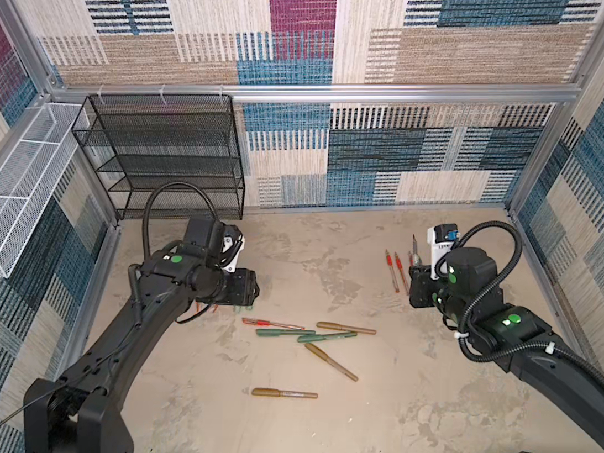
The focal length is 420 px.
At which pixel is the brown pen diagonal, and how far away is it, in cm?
(326, 358), 92.8 cm
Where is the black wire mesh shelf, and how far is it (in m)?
(156, 156), 1.117 m
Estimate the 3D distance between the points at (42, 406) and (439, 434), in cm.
70.9
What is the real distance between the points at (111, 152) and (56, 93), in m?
0.181
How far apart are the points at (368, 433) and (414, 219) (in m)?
0.616
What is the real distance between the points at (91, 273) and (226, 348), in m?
0.473
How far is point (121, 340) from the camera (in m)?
0.486
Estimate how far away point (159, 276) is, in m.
0.571
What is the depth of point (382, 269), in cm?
110.0
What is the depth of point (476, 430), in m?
0.841
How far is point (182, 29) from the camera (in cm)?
85.6
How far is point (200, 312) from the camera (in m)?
0.717
